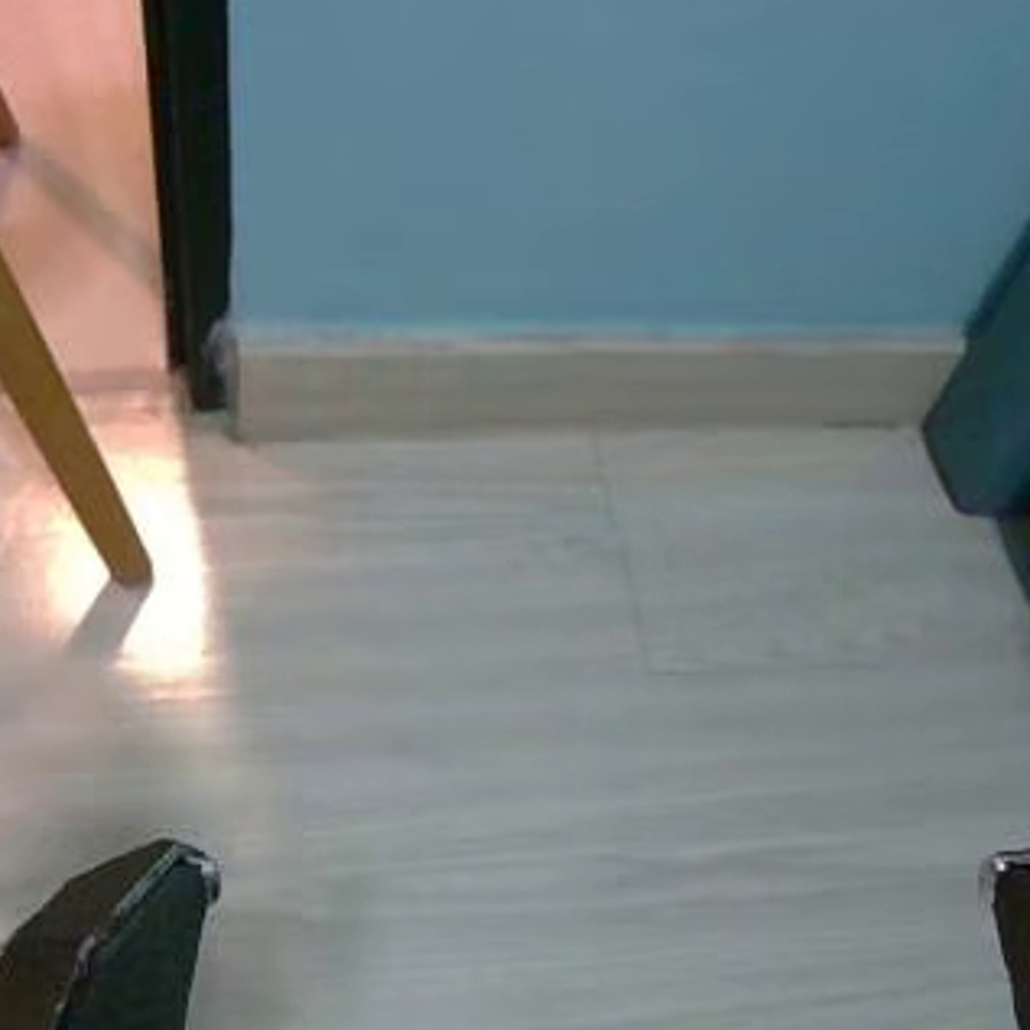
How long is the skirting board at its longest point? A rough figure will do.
roughly 467 mm
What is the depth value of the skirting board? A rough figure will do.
roughly 827 mm
